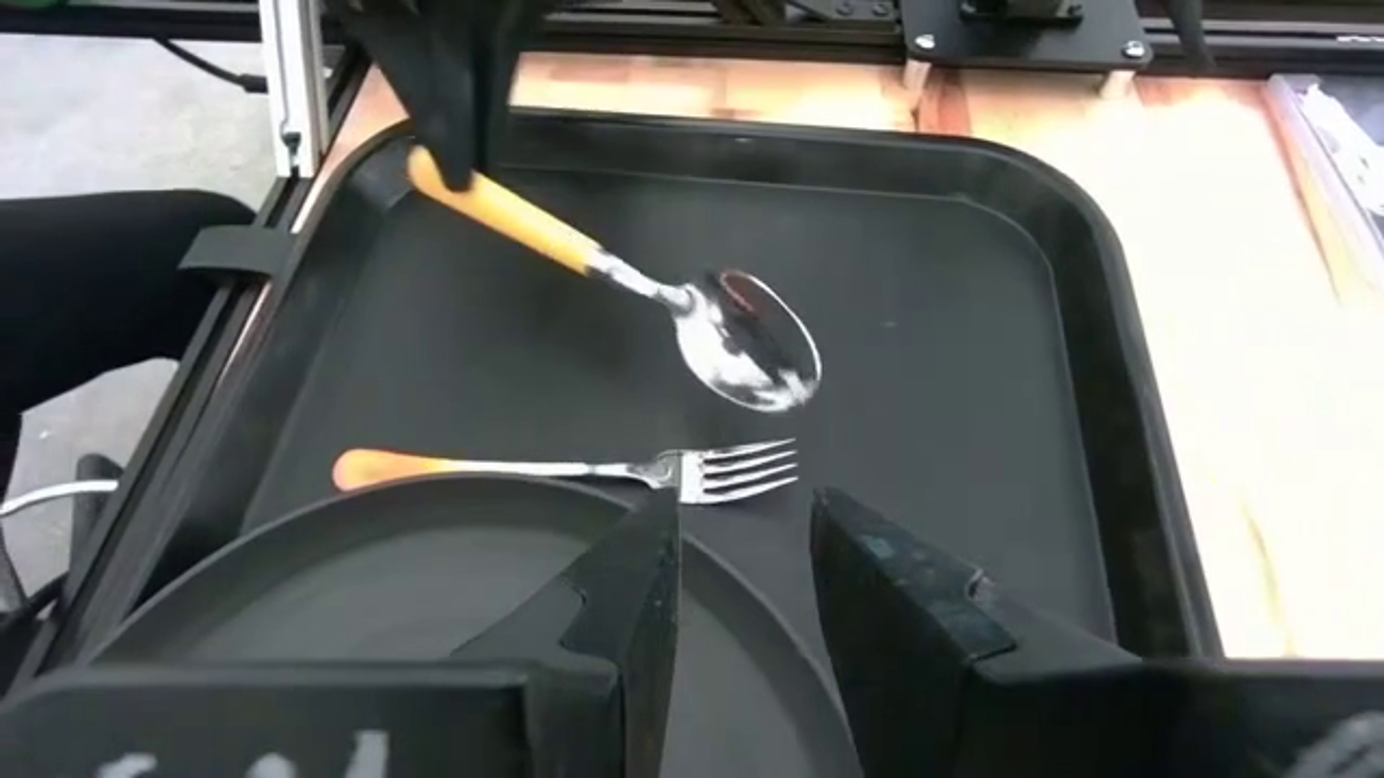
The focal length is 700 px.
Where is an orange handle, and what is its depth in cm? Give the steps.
Location: (487, 202)
Edge pixels: (406, 160), (589, 254)
Size in the image = √((589 − 406)² + (254 − 160)²) = 206 px
Real size ≈ 8.2 cm
Distance = focal length × real size / size in the image = 700 × 8.2 / 206 = 27.9 cm
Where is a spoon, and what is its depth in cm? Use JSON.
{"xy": [747, 344], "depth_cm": 27.5}
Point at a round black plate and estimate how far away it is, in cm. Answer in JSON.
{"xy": [373, 580], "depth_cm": 23.8}
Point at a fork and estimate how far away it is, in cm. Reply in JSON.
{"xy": [714, 476], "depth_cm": 26.5}
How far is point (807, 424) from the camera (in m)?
0.28
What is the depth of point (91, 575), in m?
0.25
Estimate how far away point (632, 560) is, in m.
0.08
